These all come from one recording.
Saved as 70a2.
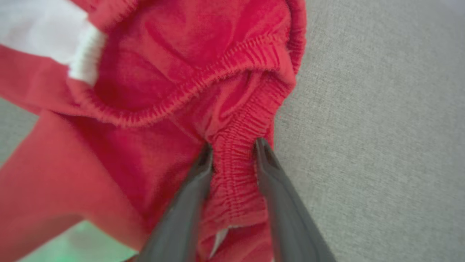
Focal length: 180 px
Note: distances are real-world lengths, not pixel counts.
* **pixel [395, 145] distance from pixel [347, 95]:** 0.051 meters
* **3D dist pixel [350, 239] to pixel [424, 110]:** 0.117 meters
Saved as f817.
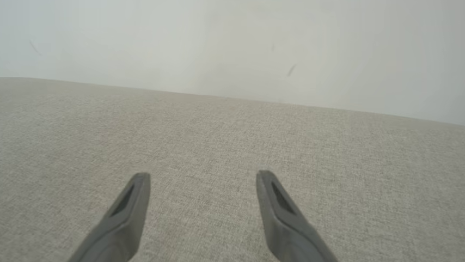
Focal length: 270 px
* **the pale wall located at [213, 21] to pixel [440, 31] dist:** 0.313 meters
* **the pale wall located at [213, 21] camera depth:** 0.456 meters
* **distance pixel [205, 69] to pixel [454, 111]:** 0.383 meters
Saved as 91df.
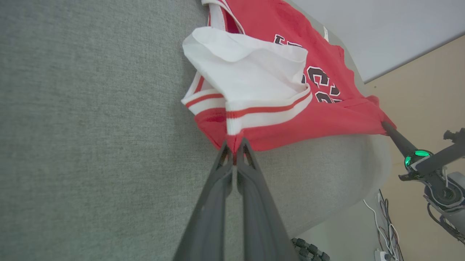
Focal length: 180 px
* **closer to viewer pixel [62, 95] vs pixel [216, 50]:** pixel [62, 95]
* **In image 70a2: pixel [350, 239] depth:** 0.108 meters
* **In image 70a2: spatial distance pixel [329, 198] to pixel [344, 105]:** 0.063 meters
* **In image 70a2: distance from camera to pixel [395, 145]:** 0.122 meters
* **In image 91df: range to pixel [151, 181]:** 0.123 meters
